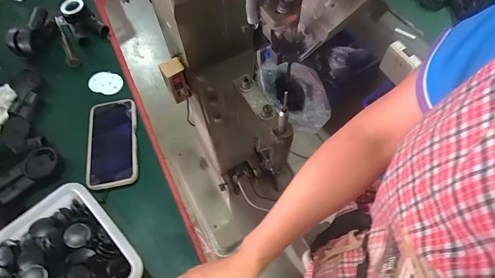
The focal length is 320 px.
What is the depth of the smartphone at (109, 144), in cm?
53.8
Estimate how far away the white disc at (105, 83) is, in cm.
60.7
